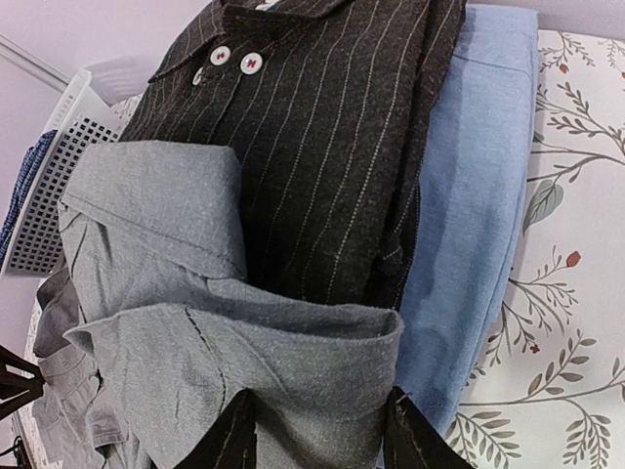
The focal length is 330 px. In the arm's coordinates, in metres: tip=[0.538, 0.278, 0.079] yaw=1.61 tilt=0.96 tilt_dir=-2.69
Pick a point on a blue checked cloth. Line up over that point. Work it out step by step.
Blue checked cloth: pixel (35, 153)
Going straight down, the gripper lands at: (318, 403)
Error right in the image: about -0.364 m
Error up in the image: about 0.230 m
Image right, in the arm's axes = (cos(yaw), sin(yaw)) = (cos(1.61), sin(1.61)) = (-0.039, 0.999)
Image up, in the arm's axes = (-sin(yaw), cos(yaw)) = (-0.999, -0.039)
Move = error right * image right + error up * image up = -0.364 * (-0.039, 0.999) + 0.230 * (-0.999, -0.039) = (-0.216, -0.373) m
Goal = tip + move = (0.538, 0.278) + (-0.216, -0.373) = (0.322, -0.095) m
Distance to move = sqrt((-0.216)^2 + (-0.373)^2) = 0.431 m
Lined up already (within 0.02 m)? 0.431 >= 0.02, so no
